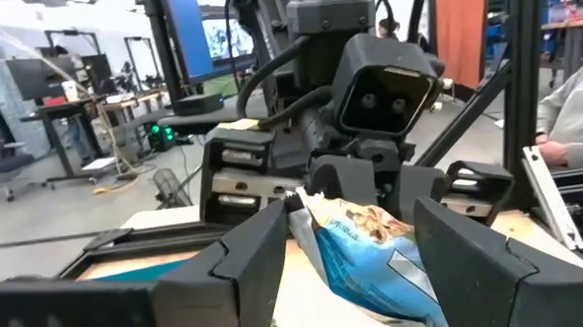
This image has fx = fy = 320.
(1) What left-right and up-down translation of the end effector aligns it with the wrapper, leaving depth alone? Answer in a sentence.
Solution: Slide 0.4 cm right and 1.3 cm down.
